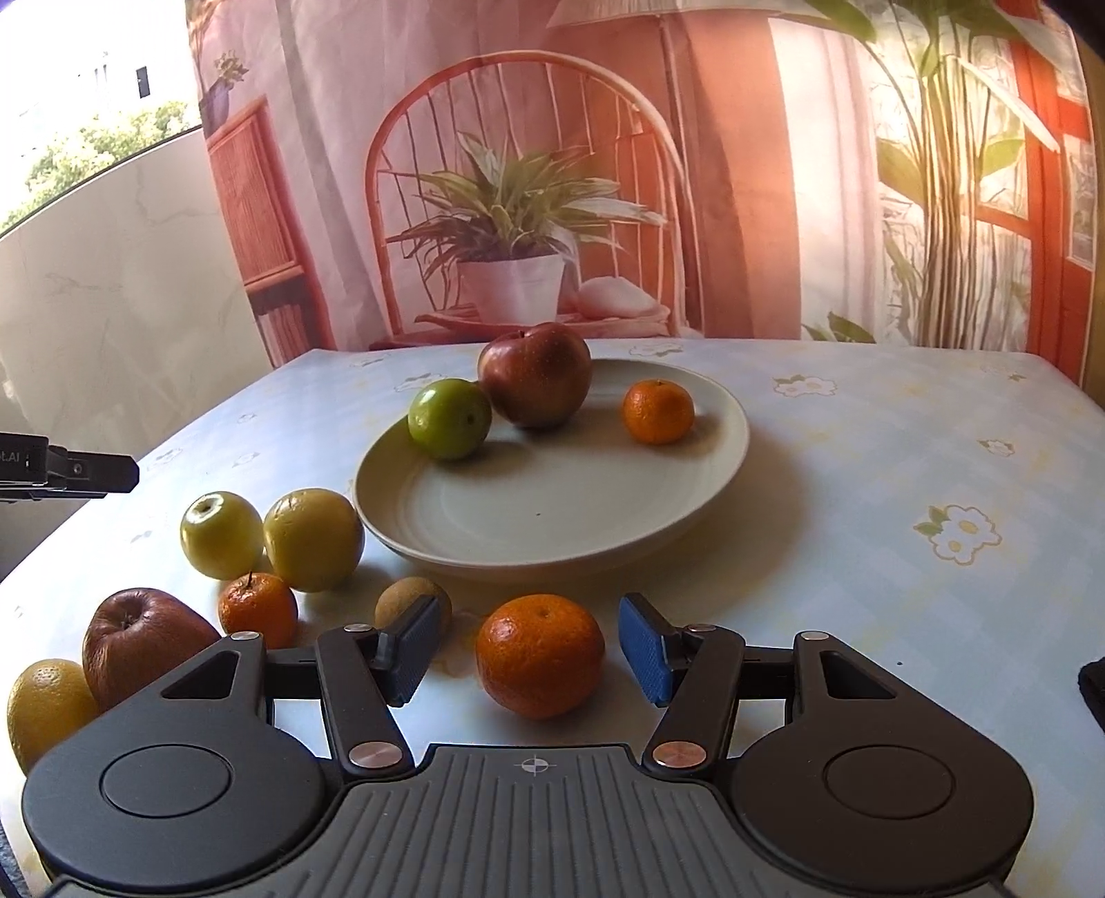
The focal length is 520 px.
In the depth comparison of the green apple at (x=449, y=418) and the plate, the closer one is the plate.
Of the tablecloth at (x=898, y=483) and the big orange at (x=541, y=655), the more distant from the viewpoint is the tablecloth.
The green apple at (x=449, y=418) has a width of 4.9 centimetres.
The direct distance between the red apple at (x=535, y=373) and the small orange at (x=657, y=412) works out to 7.5 centimetres.
Measured point to point, the tablecloth and the plate at (x=552, y=511) are 17.5 centimetres apart.
Out of the yellow pear and the red apple at (x=535, y=373), closest to the camera is the yellow pear.
The small orange at (x=657, y=412) sits 25.7 centimetres from the camera.
